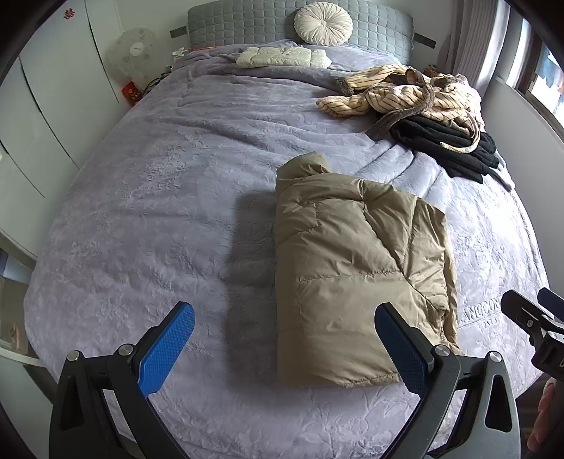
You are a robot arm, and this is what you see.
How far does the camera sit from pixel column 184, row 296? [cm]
36.2
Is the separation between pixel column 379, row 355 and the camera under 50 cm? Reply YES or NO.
YES.
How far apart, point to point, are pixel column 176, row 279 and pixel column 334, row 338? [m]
0.307
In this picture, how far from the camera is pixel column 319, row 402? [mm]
261
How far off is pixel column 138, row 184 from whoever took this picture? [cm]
51.4
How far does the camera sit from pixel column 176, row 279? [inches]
14.9
